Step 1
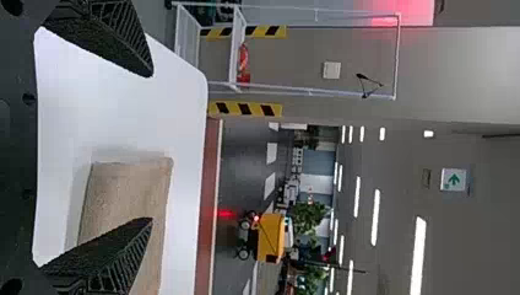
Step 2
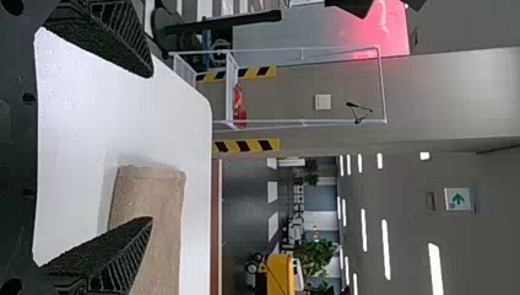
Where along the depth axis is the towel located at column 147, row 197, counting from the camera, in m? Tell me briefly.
Approximately 0.33 m.
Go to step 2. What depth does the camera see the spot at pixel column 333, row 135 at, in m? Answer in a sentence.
It's roughly 2.08 m from the lens.
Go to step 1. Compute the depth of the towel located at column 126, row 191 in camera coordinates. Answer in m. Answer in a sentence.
The towel located at column 126, row 191 sits about 0.31 m away.
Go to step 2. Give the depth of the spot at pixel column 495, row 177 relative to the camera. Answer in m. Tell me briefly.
2.37 m or so.
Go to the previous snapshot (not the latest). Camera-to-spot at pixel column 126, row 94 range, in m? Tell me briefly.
Maybe 0.33 m.
